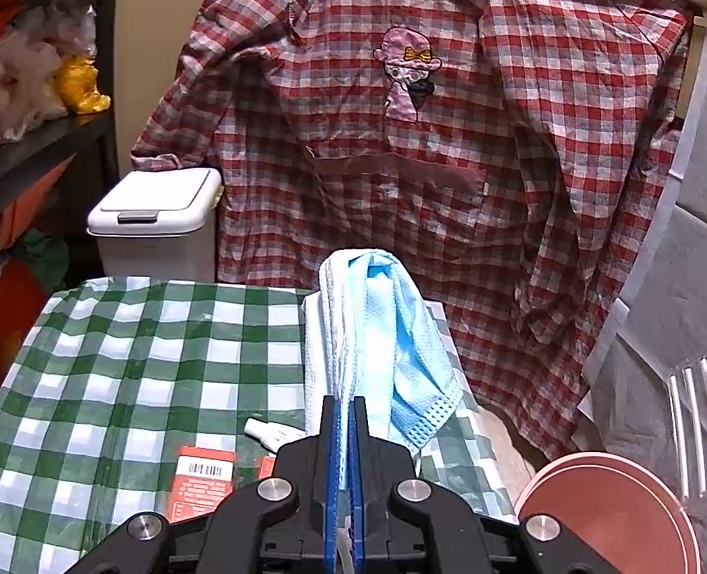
The point at (629, 78) is how far from the camera in inches? Digits only. Answer: 15.2
Compute the depth of the point at (477, 3) in camera coordinates. Measure in inches. Digits only. Answer: 18.9
Estimate the distance from the camera to the point at (593, 40). Measure in inches. Digits only. Answer: 15.7
What depth would a depth sensor at the camera report for the point at (187, 79) in inches? Digits only. Answer: 23.3
How far does the point at (187, 79) sit from the point at (593, 40) in inches? Digits only. Answer: 24.3
